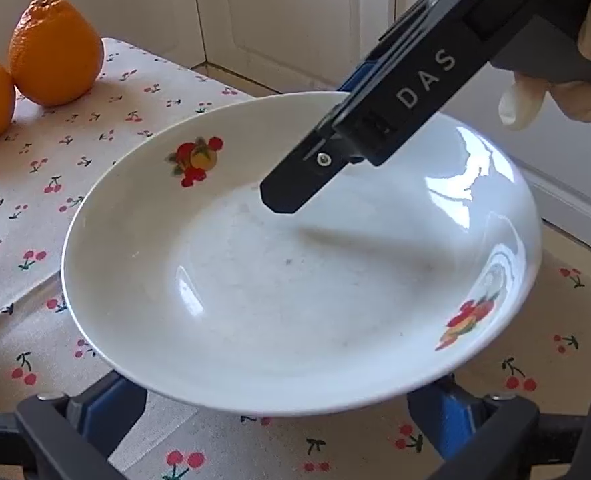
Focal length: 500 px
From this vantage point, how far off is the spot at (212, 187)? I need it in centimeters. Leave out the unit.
21.1

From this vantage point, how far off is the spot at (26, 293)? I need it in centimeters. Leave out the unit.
23.0

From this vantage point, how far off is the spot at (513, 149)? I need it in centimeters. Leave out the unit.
83.4

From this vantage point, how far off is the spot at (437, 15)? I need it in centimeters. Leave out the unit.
13.1

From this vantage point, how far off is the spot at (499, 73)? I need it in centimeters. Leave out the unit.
76.3

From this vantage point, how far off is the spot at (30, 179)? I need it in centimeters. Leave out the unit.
30.6

